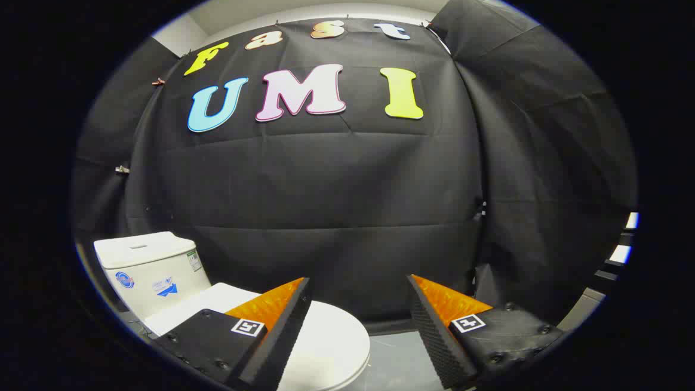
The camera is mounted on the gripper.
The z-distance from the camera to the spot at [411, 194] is 0.63 m.
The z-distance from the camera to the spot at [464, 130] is 0.63 m.
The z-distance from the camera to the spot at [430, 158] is 0.63 m.
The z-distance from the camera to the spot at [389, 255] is 0.64 m.
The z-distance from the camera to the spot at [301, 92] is 0.59 m.
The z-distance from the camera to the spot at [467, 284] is 0.67 m.
